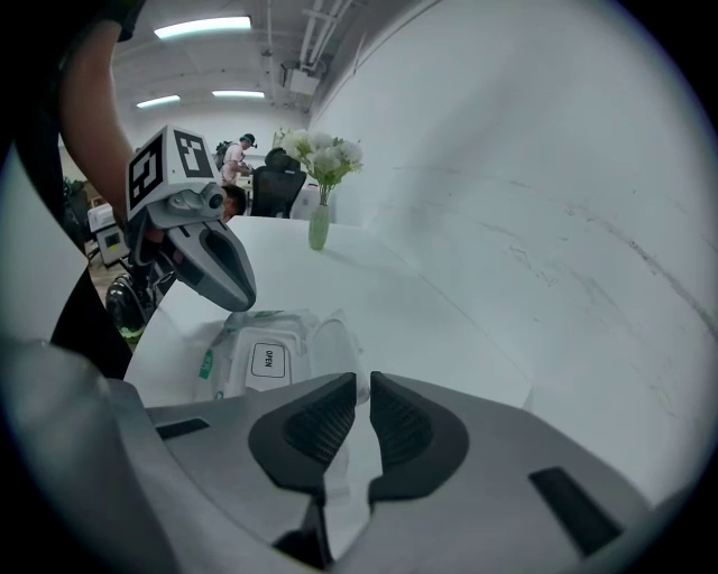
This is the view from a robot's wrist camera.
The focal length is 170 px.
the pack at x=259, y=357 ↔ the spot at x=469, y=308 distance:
448 mm.
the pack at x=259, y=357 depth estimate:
145 mm.
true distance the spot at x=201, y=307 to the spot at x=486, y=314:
579 mm.
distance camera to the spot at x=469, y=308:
386 mm.
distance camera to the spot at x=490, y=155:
291 mm.
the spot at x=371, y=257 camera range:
567 mm.
